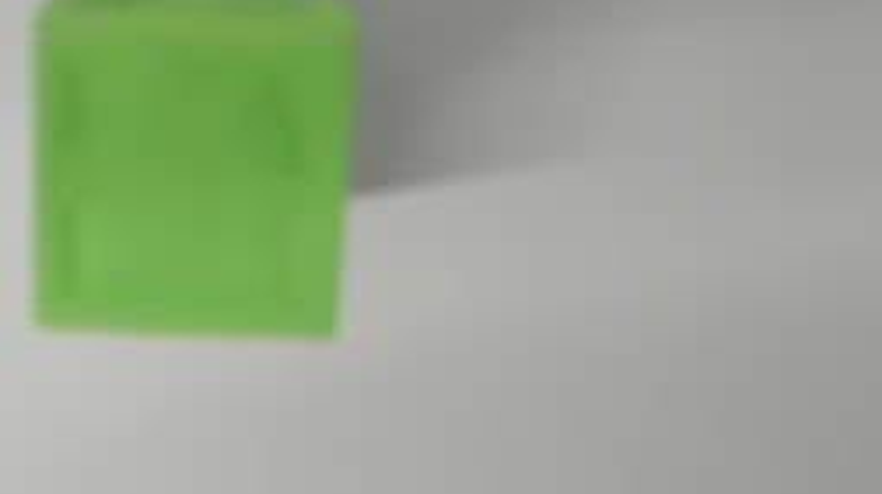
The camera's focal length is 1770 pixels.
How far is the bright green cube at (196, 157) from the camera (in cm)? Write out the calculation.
True size ≈ 5.2 cm
Edge pixels: (40, 153), (348, 161)
Apparent size = √((348 − 40)² + (161 − 153)²) = 308 px
Distance from the camera = focal length × true size ÷ apparent size = 1770 × 5.2 ÷ 308 = 29.9 cm
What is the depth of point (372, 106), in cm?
39.9
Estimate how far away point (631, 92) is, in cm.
39.7
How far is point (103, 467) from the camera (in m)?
0.426
